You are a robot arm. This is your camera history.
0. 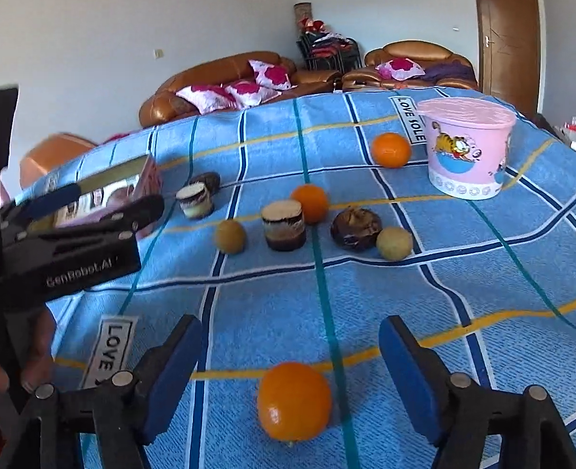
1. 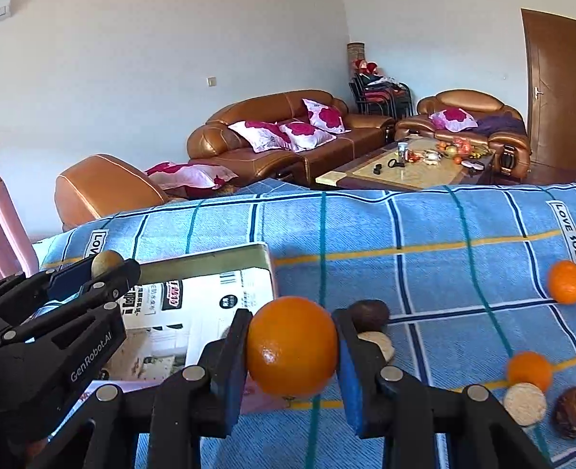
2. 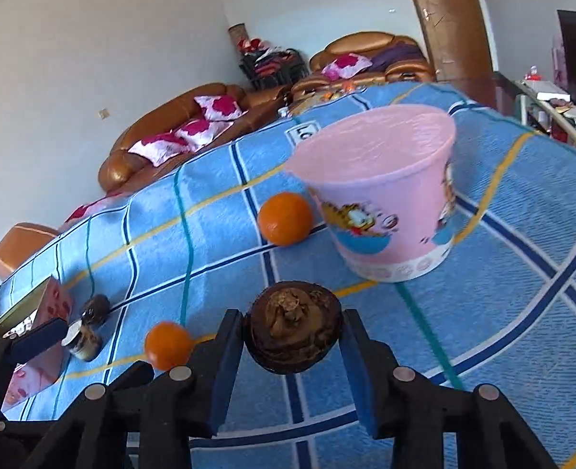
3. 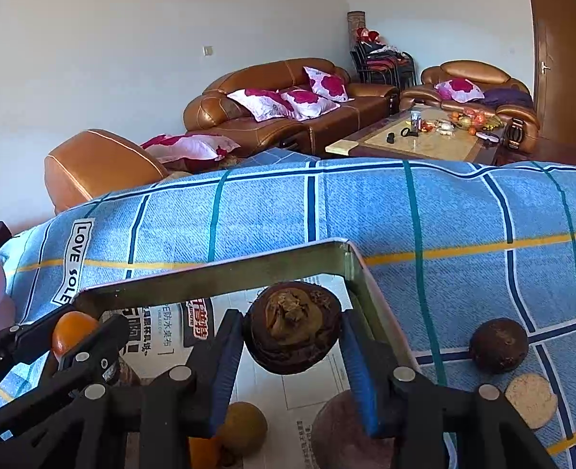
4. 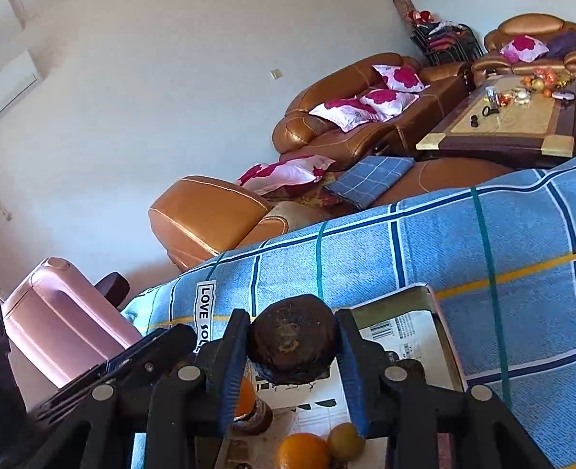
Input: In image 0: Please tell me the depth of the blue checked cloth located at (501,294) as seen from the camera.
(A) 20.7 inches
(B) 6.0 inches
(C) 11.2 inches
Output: (B)
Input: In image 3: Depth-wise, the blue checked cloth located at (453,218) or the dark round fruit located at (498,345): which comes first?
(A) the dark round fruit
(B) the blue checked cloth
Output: (A)
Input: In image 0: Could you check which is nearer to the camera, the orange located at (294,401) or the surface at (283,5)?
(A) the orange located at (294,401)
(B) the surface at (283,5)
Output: (A)
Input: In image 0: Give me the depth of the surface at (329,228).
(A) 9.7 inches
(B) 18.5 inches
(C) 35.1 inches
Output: (A)
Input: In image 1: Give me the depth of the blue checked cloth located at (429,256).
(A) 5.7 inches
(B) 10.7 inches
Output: (B)
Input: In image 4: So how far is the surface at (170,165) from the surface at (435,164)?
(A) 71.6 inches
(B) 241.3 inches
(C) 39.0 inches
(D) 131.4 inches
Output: (A)
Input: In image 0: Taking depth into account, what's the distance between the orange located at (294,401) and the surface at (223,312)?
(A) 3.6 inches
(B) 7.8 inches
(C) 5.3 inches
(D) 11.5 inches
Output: (A)
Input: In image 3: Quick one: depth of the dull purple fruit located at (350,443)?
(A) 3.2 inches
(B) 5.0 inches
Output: (A)
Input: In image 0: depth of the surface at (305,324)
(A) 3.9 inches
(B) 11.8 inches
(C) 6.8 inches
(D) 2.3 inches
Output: (C)
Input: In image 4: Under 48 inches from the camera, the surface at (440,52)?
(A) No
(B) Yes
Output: (A)
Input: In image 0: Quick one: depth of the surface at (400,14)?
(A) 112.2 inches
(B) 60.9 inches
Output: (A)
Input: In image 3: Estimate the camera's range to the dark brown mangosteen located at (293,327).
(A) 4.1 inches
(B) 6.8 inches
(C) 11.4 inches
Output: (A)
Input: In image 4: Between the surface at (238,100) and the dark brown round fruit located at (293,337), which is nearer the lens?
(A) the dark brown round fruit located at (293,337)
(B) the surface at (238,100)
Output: (A)
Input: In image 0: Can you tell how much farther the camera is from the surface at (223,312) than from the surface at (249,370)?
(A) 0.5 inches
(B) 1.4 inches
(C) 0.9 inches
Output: (B)
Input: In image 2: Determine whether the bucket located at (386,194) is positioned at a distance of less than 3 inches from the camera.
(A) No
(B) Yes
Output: (A)
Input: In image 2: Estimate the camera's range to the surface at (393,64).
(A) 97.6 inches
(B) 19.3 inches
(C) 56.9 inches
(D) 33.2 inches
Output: (A)
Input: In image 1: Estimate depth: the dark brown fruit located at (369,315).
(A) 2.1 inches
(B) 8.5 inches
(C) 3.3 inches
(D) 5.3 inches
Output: (B)
